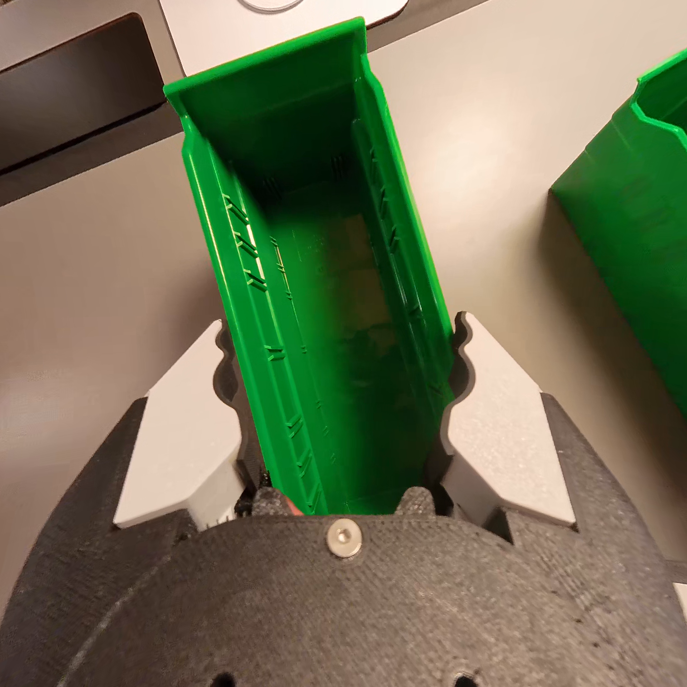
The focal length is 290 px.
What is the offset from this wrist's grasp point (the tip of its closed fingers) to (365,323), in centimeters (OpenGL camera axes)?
(1.8, 0.0, -7.9)

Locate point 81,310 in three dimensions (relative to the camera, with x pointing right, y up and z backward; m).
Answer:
(-0.261, 0.033, -0.287)

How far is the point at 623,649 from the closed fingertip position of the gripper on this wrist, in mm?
132

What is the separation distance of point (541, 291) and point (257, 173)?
0.835ft

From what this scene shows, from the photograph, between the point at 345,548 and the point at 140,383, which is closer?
the point at 345,548

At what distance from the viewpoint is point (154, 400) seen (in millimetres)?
84

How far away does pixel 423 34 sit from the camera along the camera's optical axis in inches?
10.37

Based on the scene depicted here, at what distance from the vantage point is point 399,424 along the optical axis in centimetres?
22.7

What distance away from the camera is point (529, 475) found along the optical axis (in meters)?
0.06

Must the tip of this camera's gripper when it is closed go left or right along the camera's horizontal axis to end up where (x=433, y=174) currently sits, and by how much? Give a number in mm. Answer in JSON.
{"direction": "right", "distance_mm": 81}

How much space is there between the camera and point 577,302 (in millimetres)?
252

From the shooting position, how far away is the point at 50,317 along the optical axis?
28.9 cm

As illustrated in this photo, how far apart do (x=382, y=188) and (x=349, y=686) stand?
0.629 ft

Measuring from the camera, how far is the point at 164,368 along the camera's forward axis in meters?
0.28

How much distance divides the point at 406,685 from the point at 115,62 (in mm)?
469

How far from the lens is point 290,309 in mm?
224

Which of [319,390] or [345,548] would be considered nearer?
[345,548]

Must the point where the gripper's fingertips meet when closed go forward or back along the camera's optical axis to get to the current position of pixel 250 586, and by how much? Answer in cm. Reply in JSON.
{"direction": "back", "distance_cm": 10.8}

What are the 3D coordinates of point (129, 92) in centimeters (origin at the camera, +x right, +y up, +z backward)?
(-21.1, 24.7, -28.4)

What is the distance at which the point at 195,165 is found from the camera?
150 mm

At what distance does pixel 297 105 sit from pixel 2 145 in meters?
0.35

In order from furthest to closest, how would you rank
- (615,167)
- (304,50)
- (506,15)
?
(506,15)
(615,167)
(304,50)

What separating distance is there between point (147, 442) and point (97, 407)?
0.29 m

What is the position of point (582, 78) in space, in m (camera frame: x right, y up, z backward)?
(0.209, 0.232, -0.252)

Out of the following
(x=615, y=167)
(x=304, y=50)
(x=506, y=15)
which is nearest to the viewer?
(x=304, y=50)

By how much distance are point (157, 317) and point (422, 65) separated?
13.47 inches

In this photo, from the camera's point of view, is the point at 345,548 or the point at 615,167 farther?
the point at 615,167
